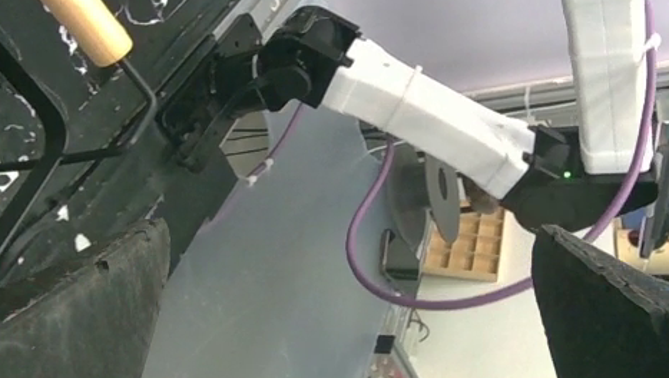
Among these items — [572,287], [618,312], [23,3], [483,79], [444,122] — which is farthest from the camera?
[483,79]

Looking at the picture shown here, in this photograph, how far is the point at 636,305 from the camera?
0.303 feet

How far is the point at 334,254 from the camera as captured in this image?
82.7 cm

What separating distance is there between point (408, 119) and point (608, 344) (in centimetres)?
46.6

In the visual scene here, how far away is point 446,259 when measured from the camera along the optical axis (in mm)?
3013

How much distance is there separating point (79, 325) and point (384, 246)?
861 mm

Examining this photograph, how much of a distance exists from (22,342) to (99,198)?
0.43 metres

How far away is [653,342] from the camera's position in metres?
0.09

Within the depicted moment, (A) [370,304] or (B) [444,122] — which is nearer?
(B) [444,122]

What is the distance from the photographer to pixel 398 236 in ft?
3.23

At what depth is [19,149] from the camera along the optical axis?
43.4 cm

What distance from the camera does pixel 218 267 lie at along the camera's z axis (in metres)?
0.61

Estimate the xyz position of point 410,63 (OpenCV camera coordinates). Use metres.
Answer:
(0.113, -0.184, 0.896)

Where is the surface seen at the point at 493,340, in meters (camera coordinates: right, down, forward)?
(0.702, 0.660, 2.729)

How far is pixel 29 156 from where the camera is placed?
44.2cm

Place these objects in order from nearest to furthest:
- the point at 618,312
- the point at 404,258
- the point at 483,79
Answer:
the point at 618,312 < the point at 483,79 < the point at 404,258

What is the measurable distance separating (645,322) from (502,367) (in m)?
2.74

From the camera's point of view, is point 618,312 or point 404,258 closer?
point 618,312

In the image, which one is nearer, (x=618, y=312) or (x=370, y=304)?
(x=618, y=312)

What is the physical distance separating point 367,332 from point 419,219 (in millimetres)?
242

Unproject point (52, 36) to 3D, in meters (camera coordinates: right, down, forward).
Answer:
(-0.211, -0.115, 0.463)

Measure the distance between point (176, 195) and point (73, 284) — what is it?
0.48m

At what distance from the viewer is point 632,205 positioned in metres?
0.52
